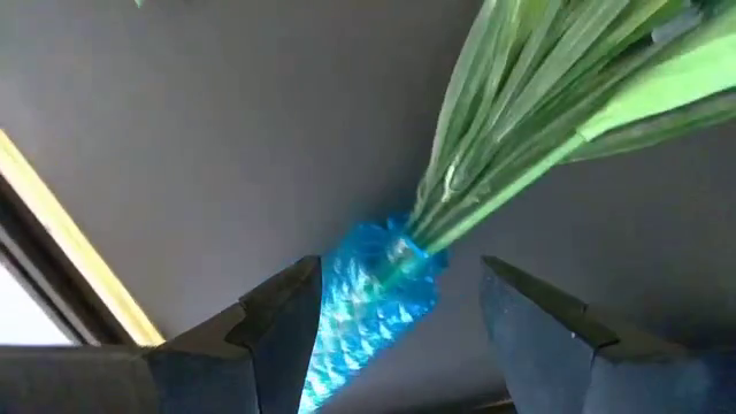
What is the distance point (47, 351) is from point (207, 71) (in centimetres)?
17.7

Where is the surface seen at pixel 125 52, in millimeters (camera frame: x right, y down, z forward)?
(-123, -80, 186)

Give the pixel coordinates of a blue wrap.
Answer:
(374, 292)

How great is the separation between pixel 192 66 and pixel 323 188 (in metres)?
0.089

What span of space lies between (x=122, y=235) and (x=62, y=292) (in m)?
0.059

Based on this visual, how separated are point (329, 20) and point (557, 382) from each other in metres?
0.164

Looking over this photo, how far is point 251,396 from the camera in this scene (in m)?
0.057

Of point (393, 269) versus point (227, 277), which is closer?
point (393, 269)

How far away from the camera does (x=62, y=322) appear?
9.68 inches

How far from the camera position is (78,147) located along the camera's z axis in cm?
21.0

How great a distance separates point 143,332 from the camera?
258 mm

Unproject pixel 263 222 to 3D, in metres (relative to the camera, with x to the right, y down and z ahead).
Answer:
(-0.062, 0.007, 0.215)

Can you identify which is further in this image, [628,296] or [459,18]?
[628,296]

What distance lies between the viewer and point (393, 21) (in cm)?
16.6

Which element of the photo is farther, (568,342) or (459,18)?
(459,18)

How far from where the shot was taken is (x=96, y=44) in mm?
186

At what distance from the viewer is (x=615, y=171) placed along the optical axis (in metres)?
0.180

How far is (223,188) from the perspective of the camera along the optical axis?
0.210 metres
